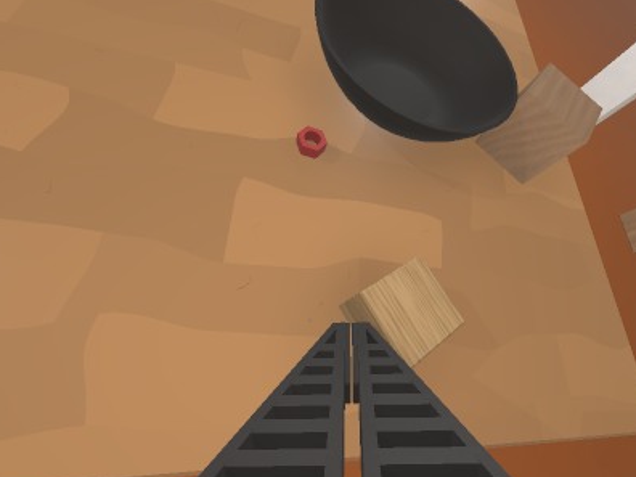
**Question:** Check whether the distance from the camera to the cube near [407, 310] is below 7 cm.
[A] No
[B] Yes
**Answer:** [A] No

**Question:** Check whether the distance from the camera to the spot at [93, 121] is below 40 cm.
[A] No
[B] Yes
**Answer:** [B] Yes

**Question:** Check whether the distance from the camera to the nut near [310, 137] is below 28 cm.
[A] No
[B] Yes
**Answer:** [B] Yes

**Question:** Check whether the distance from the camera to the spot at [577, 265] is below 40 cm.
[A] Yes
[B] No
**Answer:** [A] Yes

